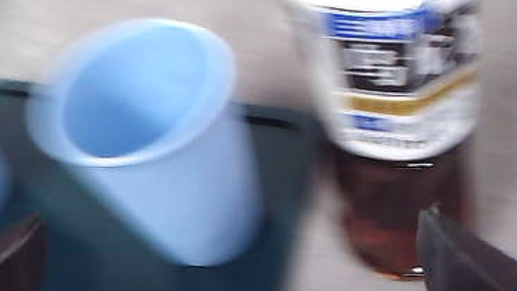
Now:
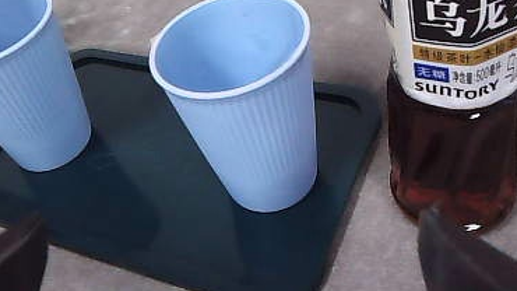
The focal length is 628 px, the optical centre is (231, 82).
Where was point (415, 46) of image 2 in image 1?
[350, 97]
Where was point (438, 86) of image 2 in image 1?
[381, 136]
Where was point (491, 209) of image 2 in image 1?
hidden
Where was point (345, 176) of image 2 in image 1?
[288, 217]
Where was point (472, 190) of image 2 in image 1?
hidden
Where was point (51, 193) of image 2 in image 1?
out of view
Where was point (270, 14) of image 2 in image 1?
[186, 50]
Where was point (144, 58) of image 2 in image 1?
hidden
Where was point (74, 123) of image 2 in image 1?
out of view
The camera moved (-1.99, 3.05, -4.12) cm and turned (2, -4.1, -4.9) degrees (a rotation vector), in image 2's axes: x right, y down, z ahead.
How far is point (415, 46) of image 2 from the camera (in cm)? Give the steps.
Same point in image 1: (350, 97)
Lens distortion: small
With the camera's turn undone = (350, 97) rotated by (-2, 4.1, 4.9) degrees = (395, 132)
Disparity in y = 132 - 46 = 86 px
Pixels from centre = 132 - 82 = 50 px
Depth = (focal length × move down - pixels from centre × move ahead) / disparity = (628 × 3.05 - 50 × (-4.12)) / 86 = (1915.4 - (-206)) / 86 = 2121.4 / 86 = 24.7 cm
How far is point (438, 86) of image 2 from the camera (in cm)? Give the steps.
Same point in image 1: (381, 136)
Lens distortion: small
With the camera's turn undone = (381, 136) rotated by (-2, 4.1, 4.9) degrees = (424, 174)
Disparity in y = 174 - 86 = 88 px
Pixels from centre = 174 - 82 = 92 px
Depth = (focal length × move down - pixels from centre × move ahead) / disparity = (628 × 3.05 - 92 × (-4.12)) / 88 = (1915.4 - (-379.04)) / 88 = 2294.44 / 88 = 26.1 cm
